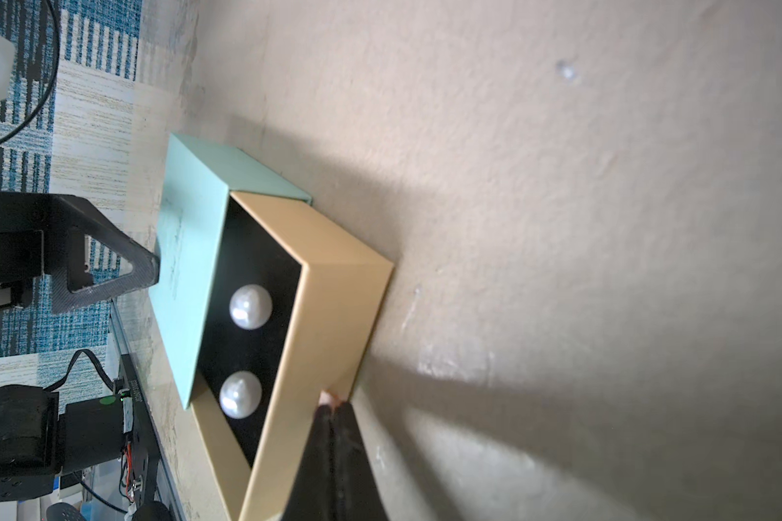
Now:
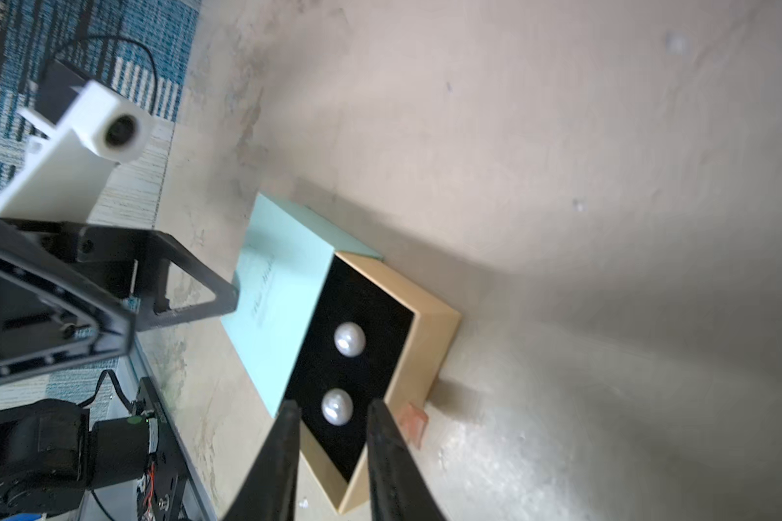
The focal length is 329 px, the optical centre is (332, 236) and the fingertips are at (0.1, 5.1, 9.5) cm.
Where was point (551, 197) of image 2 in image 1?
[520, 69]
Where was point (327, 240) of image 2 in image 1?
[227, 180]
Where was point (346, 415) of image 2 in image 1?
[250, 406]
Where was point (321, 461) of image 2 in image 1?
[230, 461]
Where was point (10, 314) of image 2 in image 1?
out of view
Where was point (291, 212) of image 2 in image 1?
[199, 153]
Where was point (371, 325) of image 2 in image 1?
[280, 286]
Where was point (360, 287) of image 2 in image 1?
[260, 237]
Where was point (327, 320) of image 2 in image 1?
[227, 285]
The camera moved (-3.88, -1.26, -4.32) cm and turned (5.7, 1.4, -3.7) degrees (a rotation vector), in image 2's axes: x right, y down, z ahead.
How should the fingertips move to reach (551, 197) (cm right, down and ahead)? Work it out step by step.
Same point in image 1: (520, 69)
Lens distortion: small
With the camera's turn undone = (520, 69) rotated by (-5.7, -1.4, 3.7) degrees = (511, 122)
Parallax in y = 122 - 197 = -75 px
Pixels from centre = 122 - 236 = -114 px
Depth = (focal length × move down - pixels from centre × move ahead) / parallax = (329 × (-1.26) - (-114) × (-4.32)) / (-75) = (-414.54 - 492.48) / (-75) = -907.02 / (-75) = 12.1 cm
Right of the camera = (x - centre x) × depth / focal length = (551 - 332) × 12.1 / 329 = 8.1 cm
Down from the camera = (y - centre y) × depth / focal length = (197 - 236) × 12.1 / 329 = -1.4 cm
From the fingertips = (right, down, depth) - fingertips = (8.1, -1.4, 12.1) - (0.1, 5.1, 9.5) = (8.0, -6.5, 2.6) cm
Would the fingertips close on that exact spot? no
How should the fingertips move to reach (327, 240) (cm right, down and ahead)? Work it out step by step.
Same point in image 1: (227, 180)
Lens distortion: small
With the camera's turn undone = (227, 180) rotated by (-5.7, -1.4, 3.7) degrees = (222, 206)
Parallax in x = 222 - 327 = -105 px
Pixels from centre = 222 - 332 = -110 px
Depth = (focal length × move right - pixels from centre × move ahead) / parallax = (329 × (-3.88) - (-110) × (-4.32)) / (-105) = (-1276.52 - 475.2) / (-105) = -1751.72 / (-105) = 16.7 cm
Right of the camera = (x - centre x) × depth / focal length = (327 - 332) × 16.7 / 329 = -0.3 cm
Down from the camera = (y - centre y) × depth / focal length = (240 - 236) × 16.7 / 329 = 0.2 cm
From the fingertips = (right, down, depth) - fingertips = (-0.3, 0.2, 16.7) - (0.1, 5.1, 9.5) = (-0.4, -4.9, 7.2) cm
Would the fingertips close on that exact spot? no
